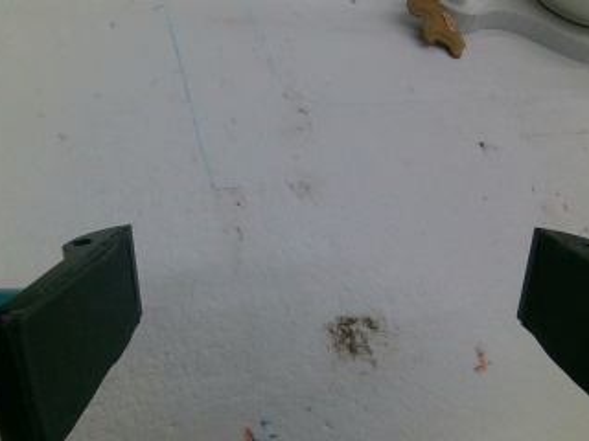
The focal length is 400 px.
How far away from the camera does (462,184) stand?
0.22 meters

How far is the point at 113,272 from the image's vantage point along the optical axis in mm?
79

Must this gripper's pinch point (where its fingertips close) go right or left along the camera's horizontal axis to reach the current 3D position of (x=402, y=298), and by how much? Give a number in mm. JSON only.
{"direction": "right", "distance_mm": 39}

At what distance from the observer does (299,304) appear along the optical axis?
16.3 cm

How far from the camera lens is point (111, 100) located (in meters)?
0.20

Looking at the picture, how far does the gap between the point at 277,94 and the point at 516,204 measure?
149 millimetres

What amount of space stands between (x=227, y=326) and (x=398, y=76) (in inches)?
8.04

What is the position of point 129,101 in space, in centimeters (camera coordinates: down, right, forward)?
(-6.0, -8.3, 20.1)

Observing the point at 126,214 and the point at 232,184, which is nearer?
the point at 126,214

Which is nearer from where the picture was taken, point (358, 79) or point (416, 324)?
point (416, 324)

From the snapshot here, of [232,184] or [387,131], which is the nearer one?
[232,184]

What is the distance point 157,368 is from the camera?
0.450 ft

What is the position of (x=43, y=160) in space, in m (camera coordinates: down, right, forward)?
(-0.026, -0.109, 0.171)

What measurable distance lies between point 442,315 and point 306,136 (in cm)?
11.2

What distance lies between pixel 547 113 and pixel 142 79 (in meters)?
0.27

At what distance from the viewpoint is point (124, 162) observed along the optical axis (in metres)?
0.18

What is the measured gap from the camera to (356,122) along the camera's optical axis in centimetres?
23.2

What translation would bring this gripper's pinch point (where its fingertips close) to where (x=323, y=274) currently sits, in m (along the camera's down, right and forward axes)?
(0.016, 0.004, 0.059)

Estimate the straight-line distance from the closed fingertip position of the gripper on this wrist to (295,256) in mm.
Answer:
62

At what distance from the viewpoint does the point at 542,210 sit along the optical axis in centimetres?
22.8

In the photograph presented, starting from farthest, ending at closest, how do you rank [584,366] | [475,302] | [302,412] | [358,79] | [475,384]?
1. [358,79]
2. [475,302]
3. [475,384]
4. [302,412]
5. [584,366]

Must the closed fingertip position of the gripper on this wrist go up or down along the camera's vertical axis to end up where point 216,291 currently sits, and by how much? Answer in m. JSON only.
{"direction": "down", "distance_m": 0.020}

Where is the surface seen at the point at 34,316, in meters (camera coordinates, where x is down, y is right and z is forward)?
(0.014, -0.037, 0.055)

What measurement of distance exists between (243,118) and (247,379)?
0.435ft

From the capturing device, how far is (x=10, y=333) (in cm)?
5.2

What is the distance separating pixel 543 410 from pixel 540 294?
0.10m

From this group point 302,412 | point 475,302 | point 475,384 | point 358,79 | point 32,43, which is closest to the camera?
point 302,412
